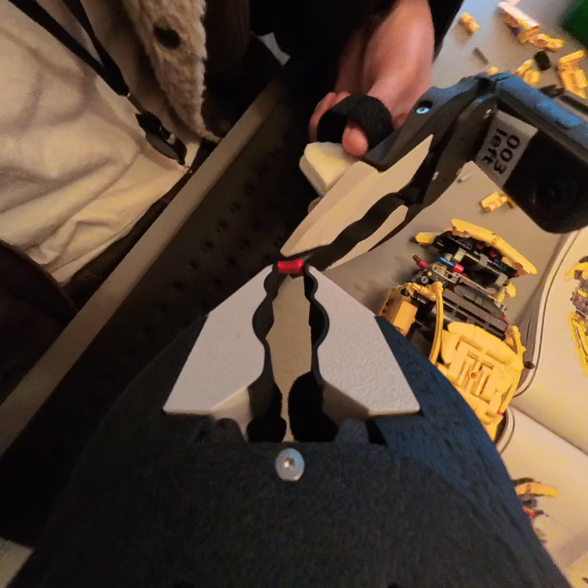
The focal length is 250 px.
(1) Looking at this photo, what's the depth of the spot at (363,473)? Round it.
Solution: The depth is 2 inches.
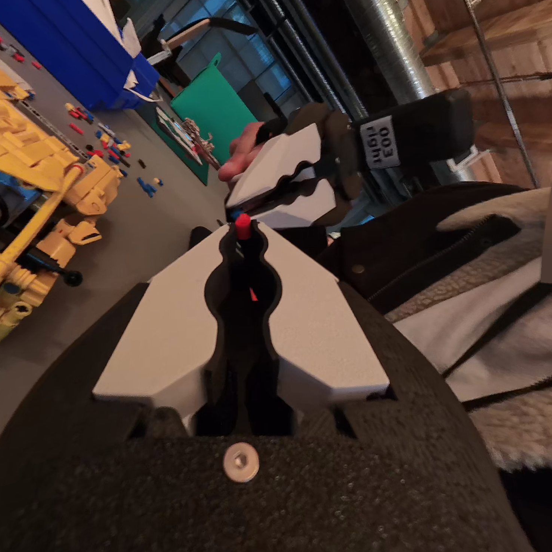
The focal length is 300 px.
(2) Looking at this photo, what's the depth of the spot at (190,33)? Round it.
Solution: The depth is 47 inches.
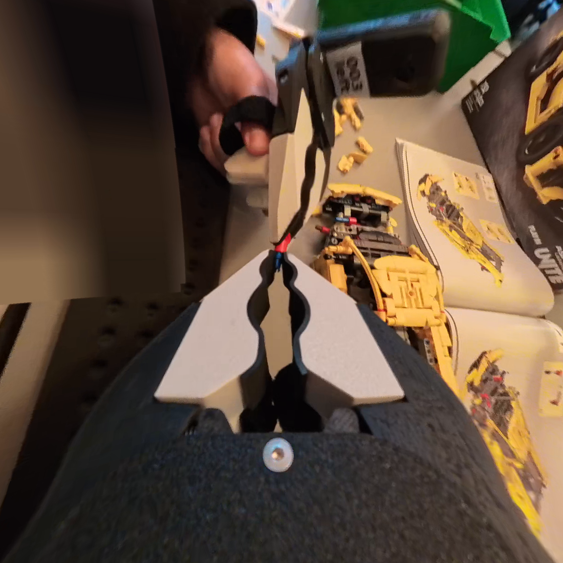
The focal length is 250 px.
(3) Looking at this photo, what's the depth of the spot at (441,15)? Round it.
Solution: The depth is 6 inches.
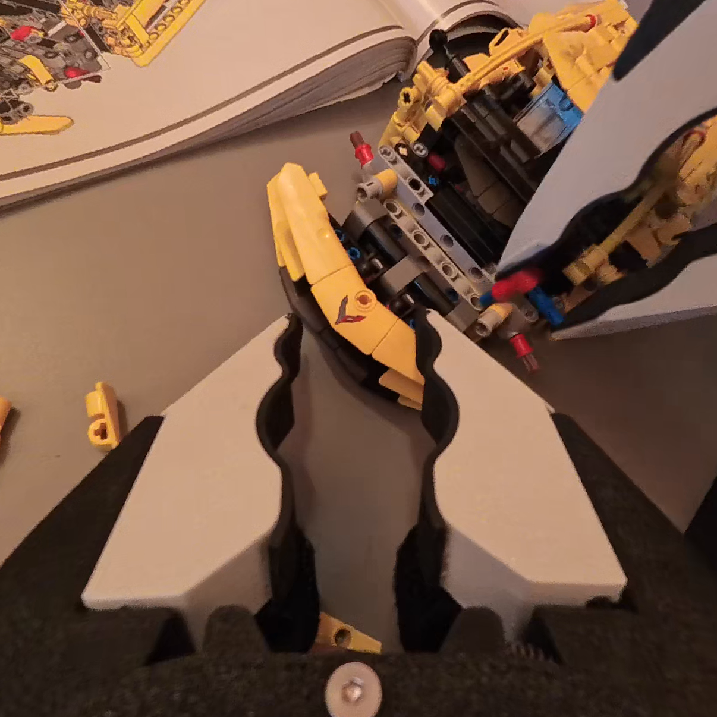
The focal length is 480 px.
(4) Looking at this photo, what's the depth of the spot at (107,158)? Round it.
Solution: The depth is 6 inches.
